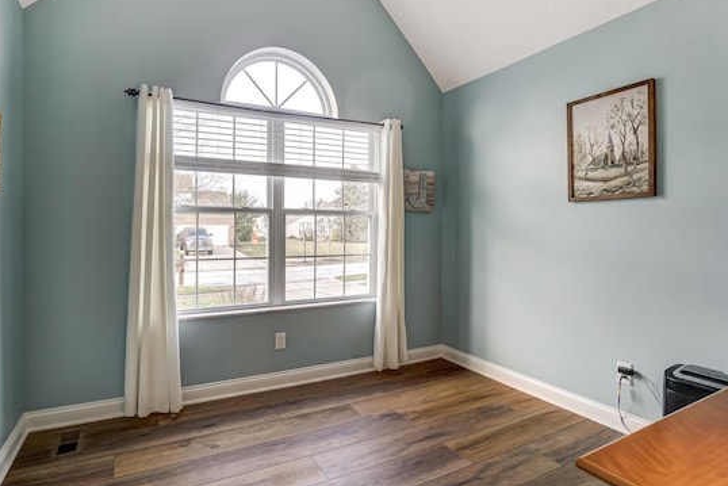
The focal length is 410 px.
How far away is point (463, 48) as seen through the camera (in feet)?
11.5

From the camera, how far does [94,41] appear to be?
2.51 meters

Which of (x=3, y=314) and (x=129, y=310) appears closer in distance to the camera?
(x=3, y=314)

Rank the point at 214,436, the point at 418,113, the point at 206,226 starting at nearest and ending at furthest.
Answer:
1. the point at 214,436
2. the point at 206,226
3. the point at 418,113

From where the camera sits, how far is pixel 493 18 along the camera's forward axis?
3158mm

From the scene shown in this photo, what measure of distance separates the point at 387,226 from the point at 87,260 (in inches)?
87.0

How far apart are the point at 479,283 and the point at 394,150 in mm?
1368

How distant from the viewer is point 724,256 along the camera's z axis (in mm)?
2239

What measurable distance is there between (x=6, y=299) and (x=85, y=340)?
0.57 metres

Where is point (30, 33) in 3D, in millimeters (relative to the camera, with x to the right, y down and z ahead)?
(-1972, -1236, 2345)

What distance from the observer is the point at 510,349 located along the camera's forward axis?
3.35m

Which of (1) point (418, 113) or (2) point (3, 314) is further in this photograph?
(1) point (418, 113)

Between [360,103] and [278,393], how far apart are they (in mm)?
2446

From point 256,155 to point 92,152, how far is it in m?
1.06

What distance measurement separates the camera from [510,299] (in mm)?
3365

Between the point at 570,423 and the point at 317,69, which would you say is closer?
the point at 570,423

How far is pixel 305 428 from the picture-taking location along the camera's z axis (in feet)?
8.21

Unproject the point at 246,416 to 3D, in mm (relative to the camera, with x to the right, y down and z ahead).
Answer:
(-780, 1152, 2630)

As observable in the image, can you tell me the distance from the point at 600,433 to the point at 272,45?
3.46 metres

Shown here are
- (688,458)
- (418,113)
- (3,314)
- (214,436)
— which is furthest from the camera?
(418,113)

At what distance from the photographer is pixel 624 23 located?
2.66m

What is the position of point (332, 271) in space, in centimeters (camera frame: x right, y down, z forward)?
(-28, 25, 348)

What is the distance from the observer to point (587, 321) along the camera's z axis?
2.85 metres
